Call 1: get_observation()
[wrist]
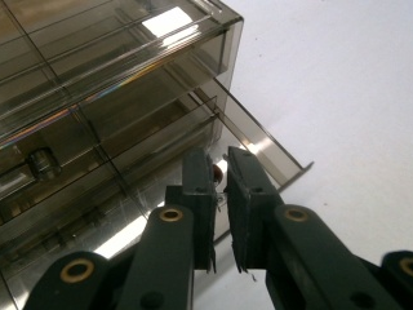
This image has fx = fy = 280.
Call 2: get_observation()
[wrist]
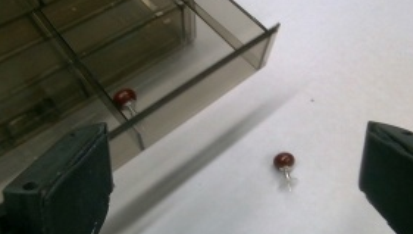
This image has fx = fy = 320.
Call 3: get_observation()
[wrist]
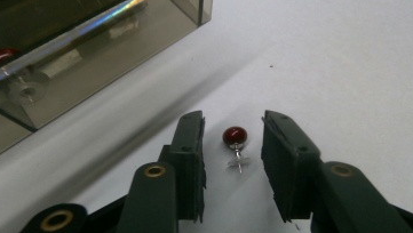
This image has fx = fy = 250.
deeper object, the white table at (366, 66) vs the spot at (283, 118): The white table at (366, 66).
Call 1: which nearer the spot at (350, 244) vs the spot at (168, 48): The spot at (168, 48).
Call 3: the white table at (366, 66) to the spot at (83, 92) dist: 14.8 centimetres.
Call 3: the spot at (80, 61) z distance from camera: 7.2 centimetres.
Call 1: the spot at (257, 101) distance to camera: 24.1 centimetres.
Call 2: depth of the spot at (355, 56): 22.2 centimetres.
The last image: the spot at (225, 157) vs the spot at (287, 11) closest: The spot at (225, 157).
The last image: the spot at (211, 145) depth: 11.8 centimetres.
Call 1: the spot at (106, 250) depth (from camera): 17.0 centimetres.
